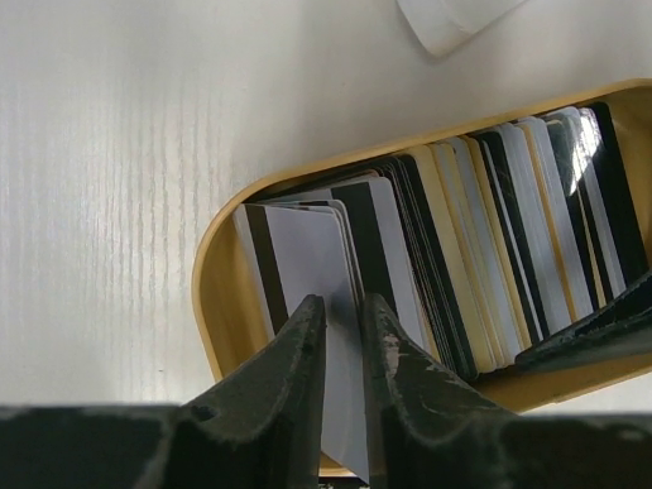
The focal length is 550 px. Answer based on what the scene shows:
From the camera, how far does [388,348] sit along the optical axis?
10.3 centimetres

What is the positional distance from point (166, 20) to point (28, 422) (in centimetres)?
18.8

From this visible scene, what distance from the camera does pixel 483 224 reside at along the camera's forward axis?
187mm

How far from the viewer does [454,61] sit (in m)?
0.208

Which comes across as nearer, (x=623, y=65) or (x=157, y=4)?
(x=157, y=4)

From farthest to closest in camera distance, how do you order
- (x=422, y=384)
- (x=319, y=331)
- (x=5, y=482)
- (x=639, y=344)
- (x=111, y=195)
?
(x=111, y=195), (x=639, y=344), (x=319, y=331), (x=422, y=384), (x=5, y=482)

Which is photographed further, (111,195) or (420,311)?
(111,195)

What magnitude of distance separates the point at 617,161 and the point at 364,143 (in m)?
0.093

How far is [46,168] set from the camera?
19.8 cm

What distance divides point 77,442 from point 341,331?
15.1 cm

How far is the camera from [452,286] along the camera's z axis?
18.8 centimetres

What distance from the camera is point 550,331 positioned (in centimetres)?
19.5

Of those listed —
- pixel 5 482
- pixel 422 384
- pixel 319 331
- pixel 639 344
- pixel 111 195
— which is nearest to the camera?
pixel 5 482

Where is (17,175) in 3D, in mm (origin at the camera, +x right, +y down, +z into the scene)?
(-109, -25, 197)

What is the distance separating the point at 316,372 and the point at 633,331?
0.277ft

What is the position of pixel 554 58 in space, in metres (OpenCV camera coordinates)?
(0.091, -0.074, 0.212)

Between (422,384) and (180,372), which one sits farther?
(180,372)

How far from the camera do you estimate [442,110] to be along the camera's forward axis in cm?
21.0

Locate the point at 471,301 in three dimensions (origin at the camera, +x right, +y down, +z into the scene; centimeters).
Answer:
(5.1, 2.0, 19.0)

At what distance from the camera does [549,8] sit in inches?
8.22

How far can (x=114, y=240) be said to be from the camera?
204 mm

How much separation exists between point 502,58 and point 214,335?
0.491 ft

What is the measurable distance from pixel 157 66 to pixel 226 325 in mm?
96
